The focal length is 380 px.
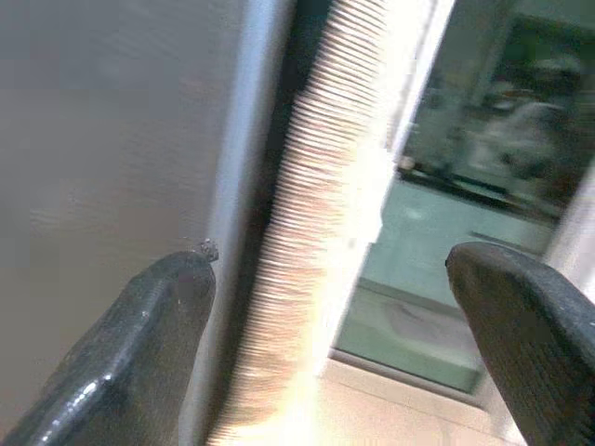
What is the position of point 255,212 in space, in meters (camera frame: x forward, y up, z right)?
(0.109, 0.004, -0.014)

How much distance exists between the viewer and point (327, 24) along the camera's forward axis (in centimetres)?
9.2

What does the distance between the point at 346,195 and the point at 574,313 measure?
6.3 cm

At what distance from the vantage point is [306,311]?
0.404 ft

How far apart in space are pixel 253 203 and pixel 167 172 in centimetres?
2.6

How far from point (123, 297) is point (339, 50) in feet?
0.25

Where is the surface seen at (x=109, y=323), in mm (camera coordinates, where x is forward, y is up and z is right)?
(61, -15, -32)

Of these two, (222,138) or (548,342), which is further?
(222,138)

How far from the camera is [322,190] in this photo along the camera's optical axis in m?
0.11

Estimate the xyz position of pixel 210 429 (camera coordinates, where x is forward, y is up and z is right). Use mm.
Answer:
(150, -80, -37)

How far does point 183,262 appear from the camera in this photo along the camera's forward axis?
8.2cm

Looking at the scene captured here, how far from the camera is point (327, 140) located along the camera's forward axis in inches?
3.96

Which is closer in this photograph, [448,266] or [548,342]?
[548,342]

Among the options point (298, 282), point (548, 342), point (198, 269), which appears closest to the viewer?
point (548, 342)

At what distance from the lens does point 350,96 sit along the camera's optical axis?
9.8 cm

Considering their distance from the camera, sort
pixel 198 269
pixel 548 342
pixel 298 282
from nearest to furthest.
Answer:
pixel 548 342
pixel 198 269
pixel 298 282

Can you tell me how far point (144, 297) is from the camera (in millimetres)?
68

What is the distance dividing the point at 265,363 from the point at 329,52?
0.10 m

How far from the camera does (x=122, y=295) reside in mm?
68

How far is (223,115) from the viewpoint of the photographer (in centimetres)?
10.2

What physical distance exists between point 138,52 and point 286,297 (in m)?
0.08

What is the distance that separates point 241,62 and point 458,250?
7.4cm
